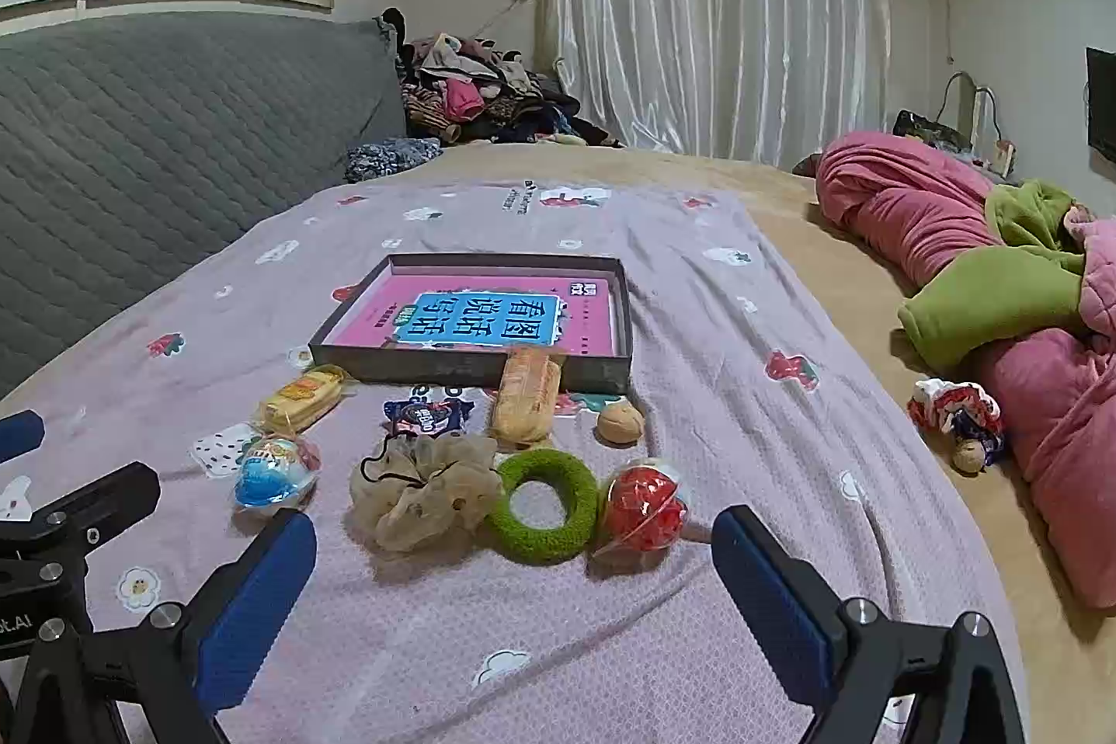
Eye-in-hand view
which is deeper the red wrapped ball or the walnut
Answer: The walnut
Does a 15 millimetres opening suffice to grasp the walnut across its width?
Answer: No
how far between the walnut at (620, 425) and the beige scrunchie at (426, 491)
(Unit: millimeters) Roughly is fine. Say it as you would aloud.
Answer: One hundred sixty-eight millimetres
